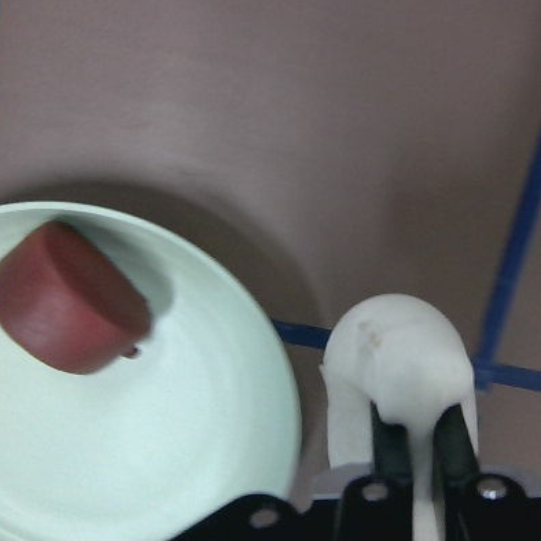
The real width of the reddish-brown flat-topped bun @ <61, 300> is roughly 58mm.
The reddish-brown flat-topped bun @ <61, 300> sits 241mm from the camera.
